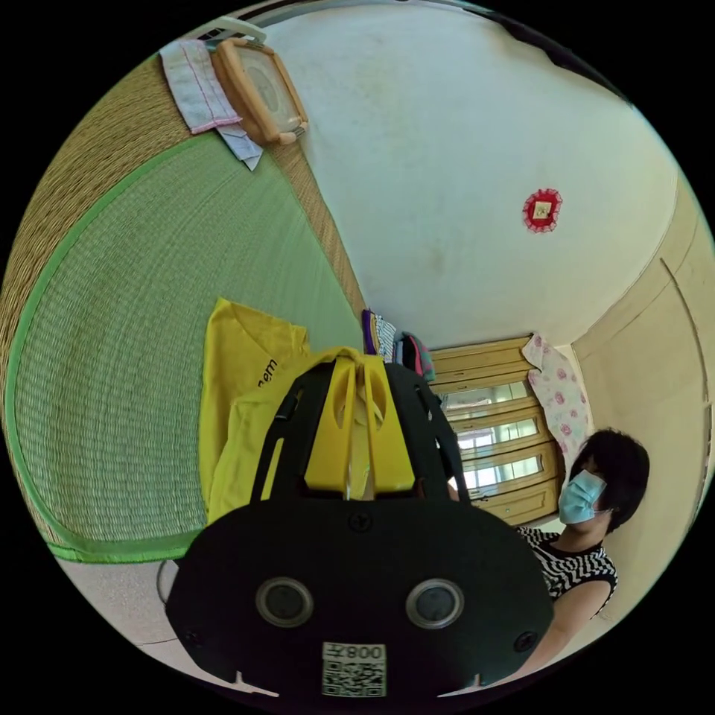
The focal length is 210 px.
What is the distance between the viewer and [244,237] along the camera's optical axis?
0.984ft

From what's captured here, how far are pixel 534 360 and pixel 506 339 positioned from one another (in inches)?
15.64

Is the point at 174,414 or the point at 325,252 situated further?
the point at 325,252

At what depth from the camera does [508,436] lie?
1669 millimetres

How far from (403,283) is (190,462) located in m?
1.369

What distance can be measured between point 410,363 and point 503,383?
1.043 meters

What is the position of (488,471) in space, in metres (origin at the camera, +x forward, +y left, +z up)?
(1.605, -1.227, -1.040)

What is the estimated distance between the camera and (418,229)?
90.4cm

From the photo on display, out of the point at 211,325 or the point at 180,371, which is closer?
the point at 180,371

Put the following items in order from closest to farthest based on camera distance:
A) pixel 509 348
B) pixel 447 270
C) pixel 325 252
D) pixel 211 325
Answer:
pixel 211 325 → pixel 325 252 → pixel 447 270 → pixel 509 348

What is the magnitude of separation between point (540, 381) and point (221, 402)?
2521 mm

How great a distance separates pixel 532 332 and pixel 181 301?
2784 millimetres

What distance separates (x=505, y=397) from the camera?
1807 millimetres

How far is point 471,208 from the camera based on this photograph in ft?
2.471

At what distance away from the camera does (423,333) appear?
74.76 inches

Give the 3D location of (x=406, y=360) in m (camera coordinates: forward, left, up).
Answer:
(1.780, -0.406, 0.014)

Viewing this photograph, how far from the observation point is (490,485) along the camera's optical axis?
5.059 ft

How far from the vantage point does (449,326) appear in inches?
70.19

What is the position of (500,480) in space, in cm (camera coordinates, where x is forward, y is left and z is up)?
(153.3, -135.2, -112.1)

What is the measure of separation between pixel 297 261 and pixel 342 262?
498 millimetres

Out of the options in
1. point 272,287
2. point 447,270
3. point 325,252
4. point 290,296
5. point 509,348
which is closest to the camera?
point 272,287

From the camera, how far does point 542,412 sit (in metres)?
1.614

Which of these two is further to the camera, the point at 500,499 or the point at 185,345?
the point at 500,499
